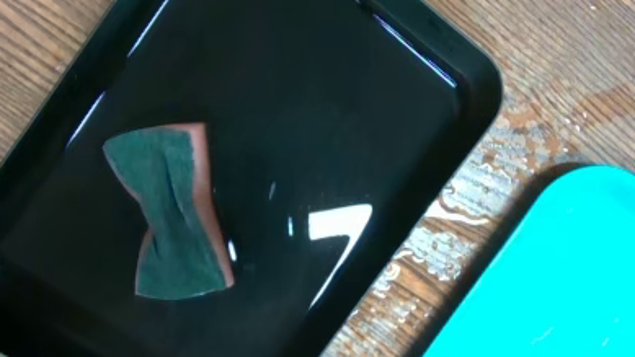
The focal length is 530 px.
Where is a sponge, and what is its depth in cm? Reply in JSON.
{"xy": [155, 157], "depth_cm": 27.1}
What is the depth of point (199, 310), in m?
0.313
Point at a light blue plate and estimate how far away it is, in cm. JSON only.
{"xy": [617, 313], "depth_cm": 35.2}
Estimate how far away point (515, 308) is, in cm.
34.1
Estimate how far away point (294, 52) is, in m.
0.300
